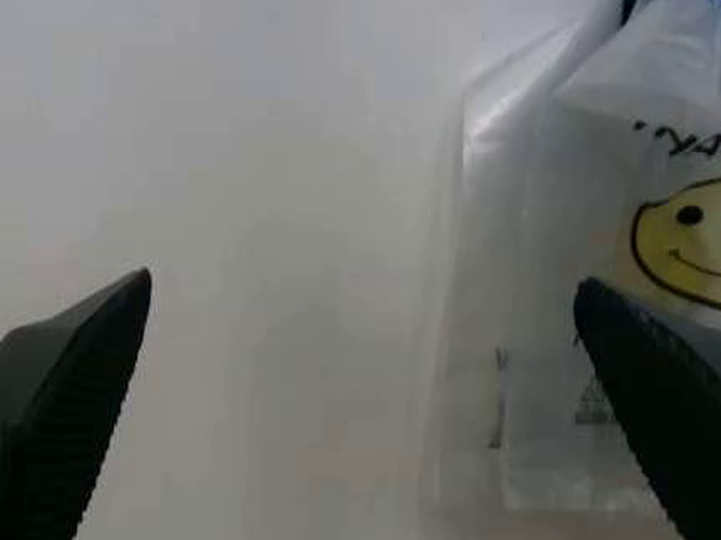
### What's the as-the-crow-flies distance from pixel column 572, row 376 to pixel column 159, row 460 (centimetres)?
Around 40.3 cm.

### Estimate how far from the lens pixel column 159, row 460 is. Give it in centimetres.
Around 52.6 cm.

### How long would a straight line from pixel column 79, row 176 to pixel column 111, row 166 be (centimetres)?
Around 3.0 cm.

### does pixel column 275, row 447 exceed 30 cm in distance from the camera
Yes.

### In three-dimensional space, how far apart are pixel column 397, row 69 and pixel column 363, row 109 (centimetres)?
Around 3.7 cm.

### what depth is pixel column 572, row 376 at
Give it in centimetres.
Around 51.6 cm.

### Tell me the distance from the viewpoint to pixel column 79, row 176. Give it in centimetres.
Around 46.4 cm.

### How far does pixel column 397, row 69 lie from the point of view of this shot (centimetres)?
Around 46.6 cm.

